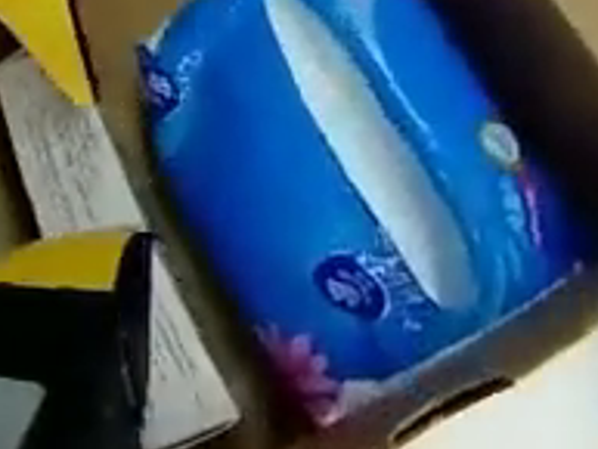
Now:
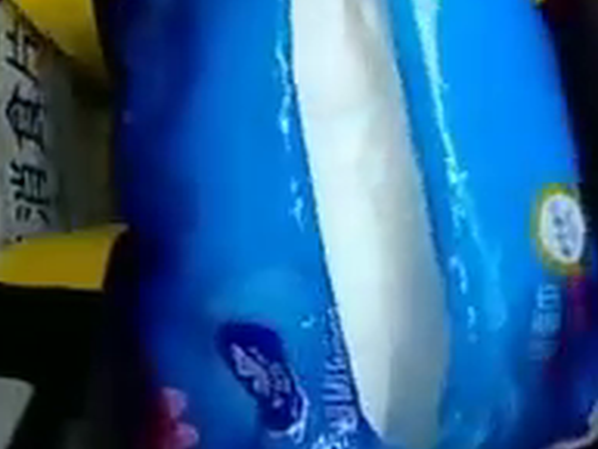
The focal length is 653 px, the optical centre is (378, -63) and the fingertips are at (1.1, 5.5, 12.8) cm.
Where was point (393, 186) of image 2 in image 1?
[390, 151]
